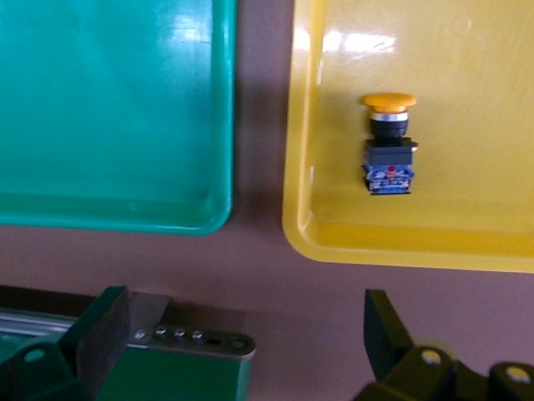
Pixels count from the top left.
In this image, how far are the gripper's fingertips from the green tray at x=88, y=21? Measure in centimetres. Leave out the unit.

26.9

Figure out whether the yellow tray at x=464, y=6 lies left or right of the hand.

right

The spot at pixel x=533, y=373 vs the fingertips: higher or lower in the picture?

lower

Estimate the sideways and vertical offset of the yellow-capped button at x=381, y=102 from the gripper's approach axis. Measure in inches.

3.7 right; 3.2 up

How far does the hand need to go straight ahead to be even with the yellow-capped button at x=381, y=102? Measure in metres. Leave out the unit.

0.156

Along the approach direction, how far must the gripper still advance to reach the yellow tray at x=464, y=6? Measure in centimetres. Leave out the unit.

16.6

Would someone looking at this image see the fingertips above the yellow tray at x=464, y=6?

no

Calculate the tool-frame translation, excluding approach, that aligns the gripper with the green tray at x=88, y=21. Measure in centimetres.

13.9 left; 14.7 up

